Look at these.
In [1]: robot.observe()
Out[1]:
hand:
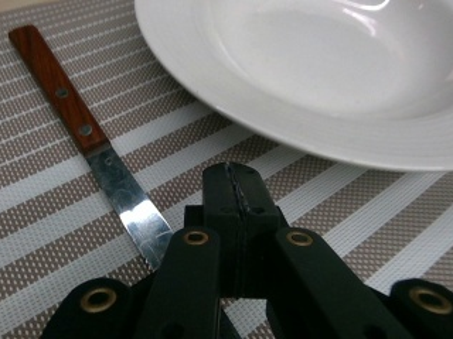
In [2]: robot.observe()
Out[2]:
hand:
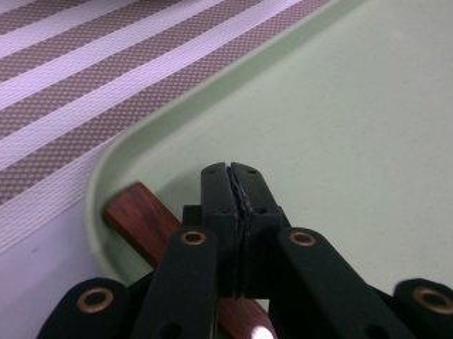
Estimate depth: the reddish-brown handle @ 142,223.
100 mm.
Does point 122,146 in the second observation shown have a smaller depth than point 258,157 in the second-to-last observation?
Yes.
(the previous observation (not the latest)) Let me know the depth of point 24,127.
141 mm.
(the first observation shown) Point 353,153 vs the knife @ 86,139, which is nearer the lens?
Point 353,153.
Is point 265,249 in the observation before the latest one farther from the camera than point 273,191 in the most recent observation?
No.
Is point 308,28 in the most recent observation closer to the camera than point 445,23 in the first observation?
Yes.
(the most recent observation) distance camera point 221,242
76 mm.
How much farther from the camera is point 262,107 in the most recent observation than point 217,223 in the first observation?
60 mm.
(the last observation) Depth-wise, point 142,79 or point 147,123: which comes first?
Point 147,123.
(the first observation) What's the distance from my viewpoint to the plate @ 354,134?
124 mm.
